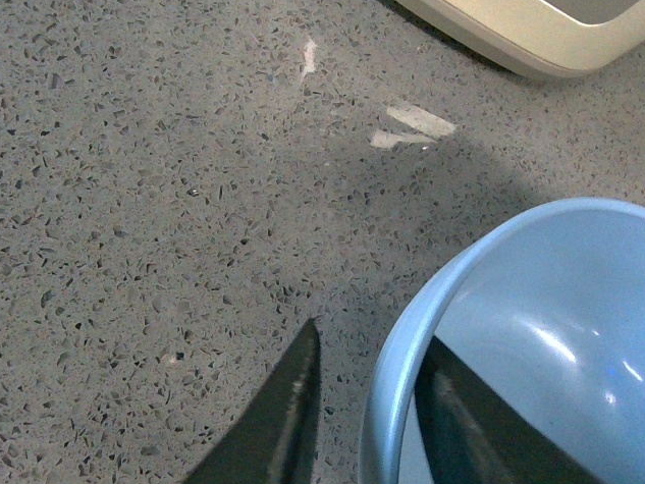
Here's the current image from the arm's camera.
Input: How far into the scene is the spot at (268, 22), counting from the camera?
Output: 15.1 centimetres
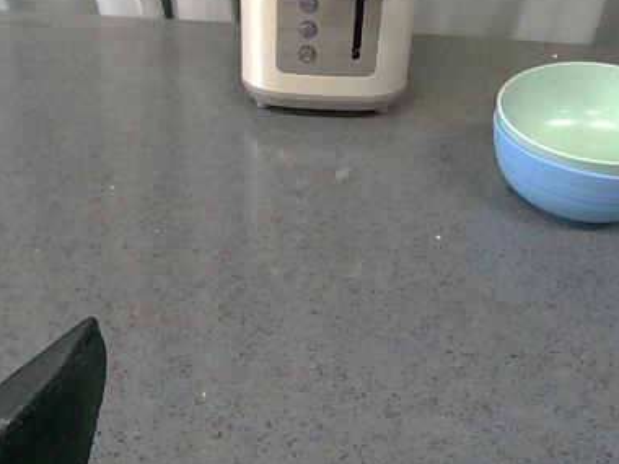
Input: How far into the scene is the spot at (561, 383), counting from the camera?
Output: 33.3 centimetres
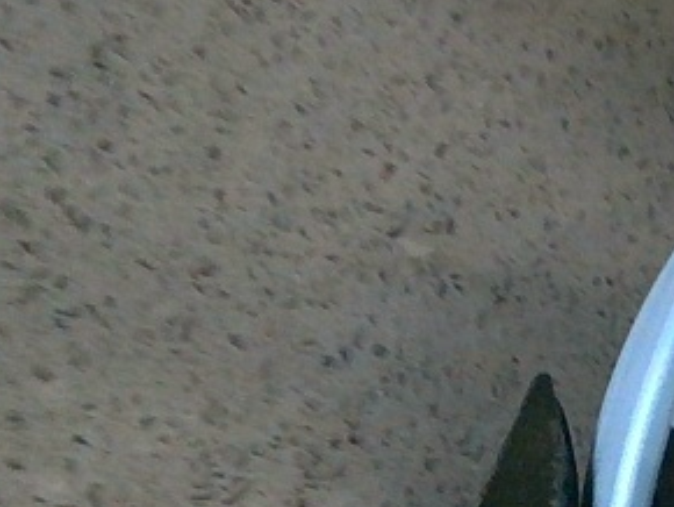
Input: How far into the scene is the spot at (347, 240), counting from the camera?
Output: 16.2 centimetres
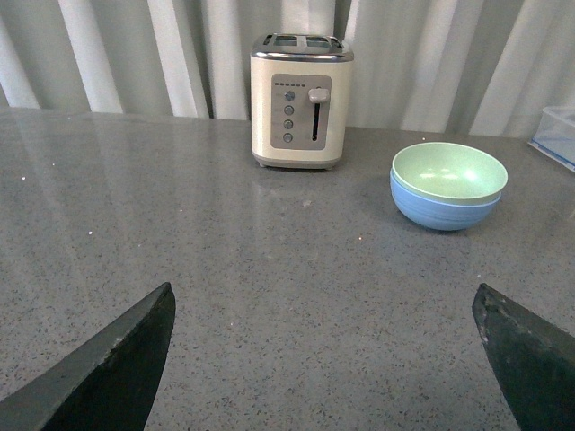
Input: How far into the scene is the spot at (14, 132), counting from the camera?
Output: 69.9 centimetres
